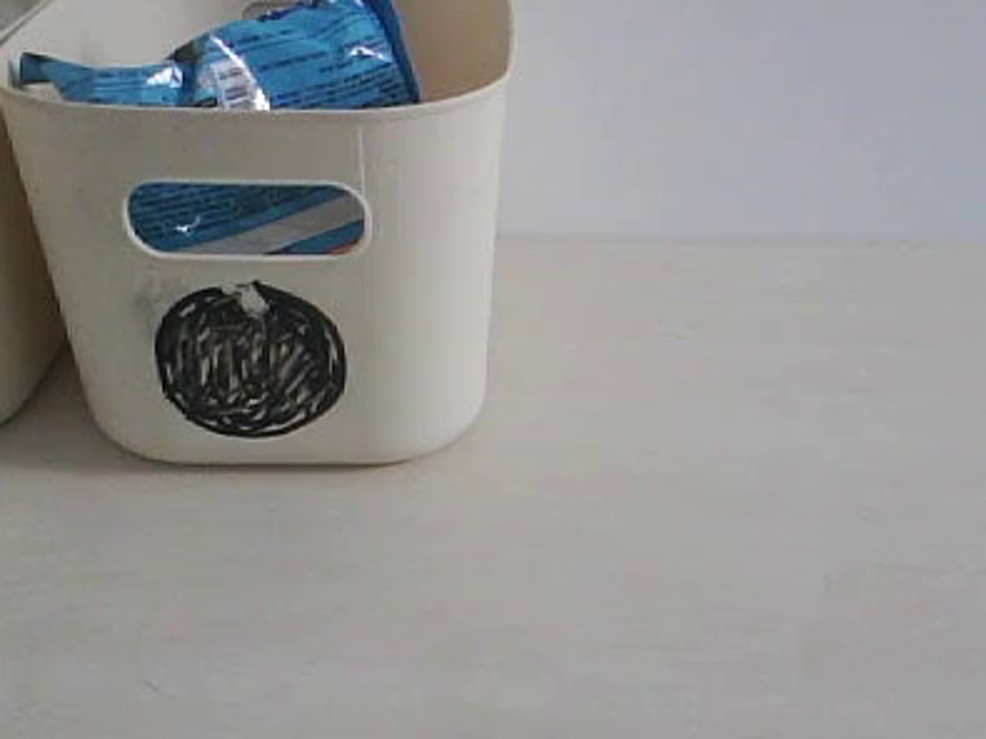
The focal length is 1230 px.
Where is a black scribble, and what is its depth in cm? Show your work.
Location: (250, 358)
Endpoints: (161, 374), (342, 348)
Span in pixels = √((342 − 161)² + (374 − 348)²) = 183 px
Actual span ≈ 6.6 cm
Depth = focal length × actual span / span in pixels = 1230 × 6.6 / 183 = 44.4 cm
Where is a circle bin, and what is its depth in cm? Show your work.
Location: (383, 323)
Endpoints: (33, 212), (495, 212)
Span in pixels = 495 − 33 = 462 px
Actual span ≈ 15.6 cm
Depth = focal length × actual span / span in pixels = 1230 × 15.6 / 462 = 41.5 cm
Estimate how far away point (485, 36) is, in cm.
55.1
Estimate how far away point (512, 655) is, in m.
0.390
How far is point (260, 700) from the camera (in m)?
0.372
